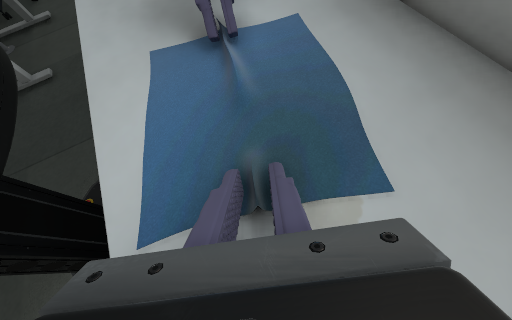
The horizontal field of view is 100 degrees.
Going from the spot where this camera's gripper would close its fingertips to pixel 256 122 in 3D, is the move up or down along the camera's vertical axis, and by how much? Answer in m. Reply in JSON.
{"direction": "up", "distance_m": 0.054}

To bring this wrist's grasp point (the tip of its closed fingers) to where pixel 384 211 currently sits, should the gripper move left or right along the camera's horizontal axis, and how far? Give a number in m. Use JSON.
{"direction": "right", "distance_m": 0.100}

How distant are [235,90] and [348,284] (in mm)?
212

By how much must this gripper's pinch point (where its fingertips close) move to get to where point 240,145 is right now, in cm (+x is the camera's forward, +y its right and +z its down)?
(2.6, -1.5, -3.0)

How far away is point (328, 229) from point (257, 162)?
4.85 inches

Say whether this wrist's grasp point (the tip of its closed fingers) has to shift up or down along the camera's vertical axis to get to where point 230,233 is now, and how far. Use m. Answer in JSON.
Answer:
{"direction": "down", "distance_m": 0.024}

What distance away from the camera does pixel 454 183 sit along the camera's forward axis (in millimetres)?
171

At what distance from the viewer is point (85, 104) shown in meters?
1.583

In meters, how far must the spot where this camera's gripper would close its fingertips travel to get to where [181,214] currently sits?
0.072

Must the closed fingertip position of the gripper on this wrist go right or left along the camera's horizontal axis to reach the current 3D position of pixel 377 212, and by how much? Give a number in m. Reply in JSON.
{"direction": "right", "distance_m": 0.095}

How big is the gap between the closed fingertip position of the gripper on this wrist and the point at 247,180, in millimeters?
8

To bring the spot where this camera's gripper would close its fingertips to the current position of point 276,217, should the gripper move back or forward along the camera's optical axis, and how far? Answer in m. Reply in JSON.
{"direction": "back", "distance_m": 0.082}

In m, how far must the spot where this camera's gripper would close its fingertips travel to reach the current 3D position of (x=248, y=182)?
0.007

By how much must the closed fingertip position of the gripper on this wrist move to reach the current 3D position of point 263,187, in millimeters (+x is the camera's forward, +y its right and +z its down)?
(0, 7, 7)

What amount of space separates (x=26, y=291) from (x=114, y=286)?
1.596 metres

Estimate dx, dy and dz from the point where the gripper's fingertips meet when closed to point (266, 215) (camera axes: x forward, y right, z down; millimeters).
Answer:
(-5, 9, 30)

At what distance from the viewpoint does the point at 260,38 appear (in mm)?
274

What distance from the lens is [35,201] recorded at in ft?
2.108

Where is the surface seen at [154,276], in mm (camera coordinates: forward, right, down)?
(65, -30, 35)

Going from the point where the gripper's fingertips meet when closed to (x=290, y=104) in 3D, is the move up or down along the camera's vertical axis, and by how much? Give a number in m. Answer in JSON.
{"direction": "up", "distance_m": 0.074}
